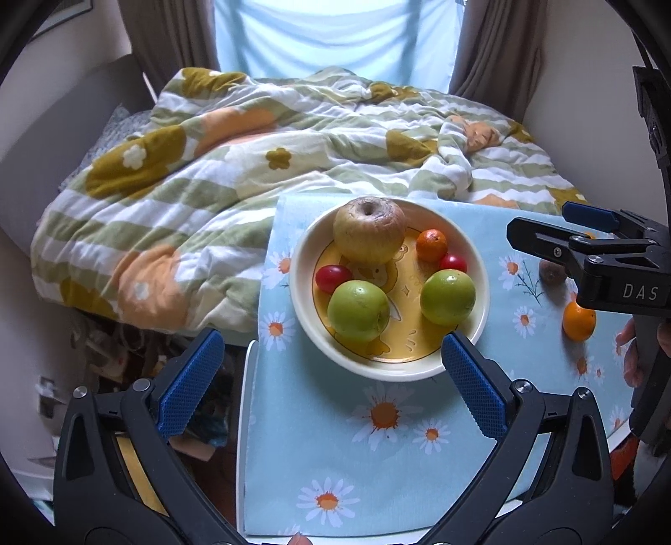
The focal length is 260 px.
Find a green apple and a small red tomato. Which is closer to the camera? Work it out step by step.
Green apple: pixel (357, 311), depth: about 19.6 cm
Small red tomato: pixel (329, 277), depth: about 24.1 cm
Comparison: 19.6 < 24.1
Answer: green apple
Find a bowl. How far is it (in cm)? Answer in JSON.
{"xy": [406, 352], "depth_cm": 22.4}
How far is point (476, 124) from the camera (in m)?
0.808
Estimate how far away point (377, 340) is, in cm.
23.1
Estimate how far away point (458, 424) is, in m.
0.188
